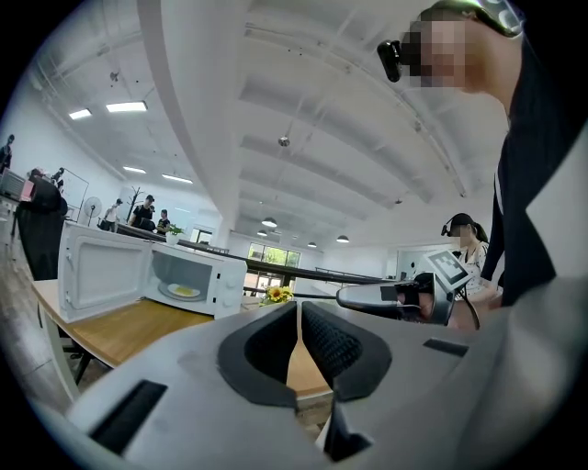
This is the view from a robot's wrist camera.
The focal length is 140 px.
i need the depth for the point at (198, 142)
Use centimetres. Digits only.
142
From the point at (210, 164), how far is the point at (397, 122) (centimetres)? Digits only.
345
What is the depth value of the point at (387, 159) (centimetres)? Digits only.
275
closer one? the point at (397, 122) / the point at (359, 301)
point at (359, 301)
